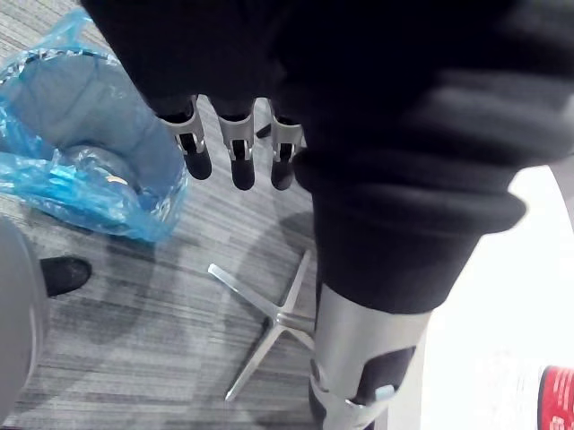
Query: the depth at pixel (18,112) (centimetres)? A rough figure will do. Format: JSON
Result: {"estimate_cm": 33}
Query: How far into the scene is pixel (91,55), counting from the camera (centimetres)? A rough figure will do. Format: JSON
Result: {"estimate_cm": 33}
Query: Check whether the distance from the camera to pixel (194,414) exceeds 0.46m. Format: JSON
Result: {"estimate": true}
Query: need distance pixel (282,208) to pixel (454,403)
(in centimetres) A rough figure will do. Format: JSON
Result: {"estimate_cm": 68}
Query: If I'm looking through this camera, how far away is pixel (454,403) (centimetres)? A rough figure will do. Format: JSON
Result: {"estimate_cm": 15}
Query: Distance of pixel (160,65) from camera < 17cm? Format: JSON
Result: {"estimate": true}
